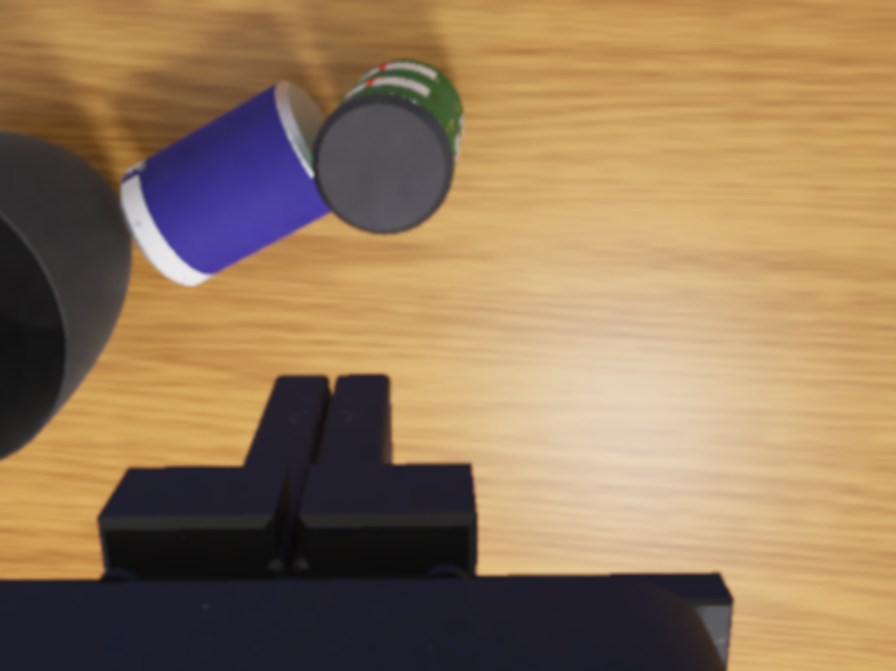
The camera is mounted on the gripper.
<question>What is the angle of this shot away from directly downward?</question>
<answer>23°</answer>
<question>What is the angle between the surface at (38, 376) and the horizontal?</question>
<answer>79°</answer>
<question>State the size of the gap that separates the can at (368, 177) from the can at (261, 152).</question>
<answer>0.7 cm</answer>
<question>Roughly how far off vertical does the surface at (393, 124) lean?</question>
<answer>90°</answer>
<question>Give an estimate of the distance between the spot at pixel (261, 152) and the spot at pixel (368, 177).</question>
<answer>7.9 cm</answer>
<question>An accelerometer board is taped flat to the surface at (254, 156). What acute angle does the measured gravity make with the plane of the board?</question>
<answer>70°</answer>
